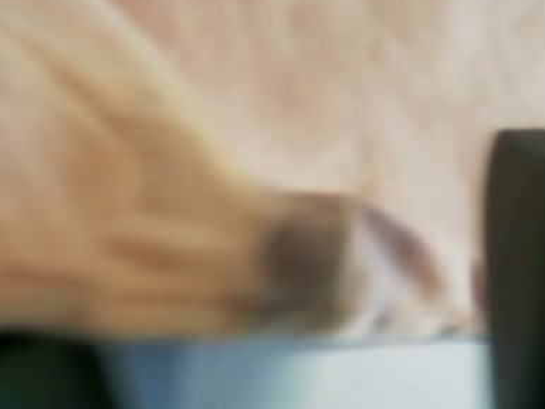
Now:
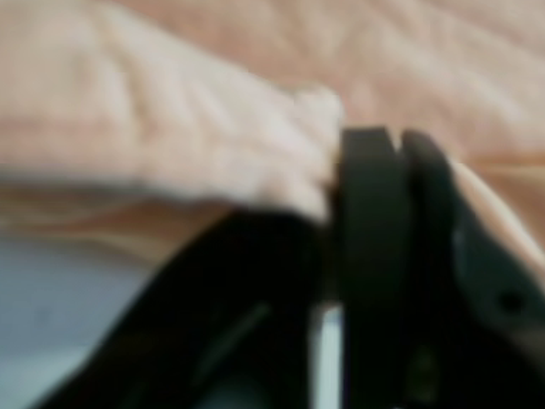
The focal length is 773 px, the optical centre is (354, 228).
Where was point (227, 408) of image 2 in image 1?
on the gripper
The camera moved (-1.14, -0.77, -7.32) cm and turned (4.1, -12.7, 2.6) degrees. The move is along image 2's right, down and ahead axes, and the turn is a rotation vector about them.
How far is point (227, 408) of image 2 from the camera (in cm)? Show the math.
In image 1: it moves with the camera, so can't triangulate
Depth by eye ≈ 8.7 cm
